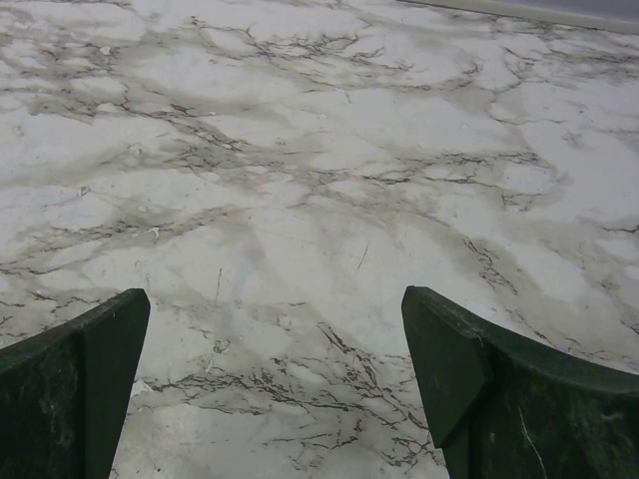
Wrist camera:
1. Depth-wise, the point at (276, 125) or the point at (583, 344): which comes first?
The point at (583, 344)
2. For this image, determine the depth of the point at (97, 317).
0.107 m
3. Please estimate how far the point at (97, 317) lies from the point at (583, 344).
0.233 m
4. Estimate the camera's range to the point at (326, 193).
0.276 m
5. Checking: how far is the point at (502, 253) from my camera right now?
0.259 m
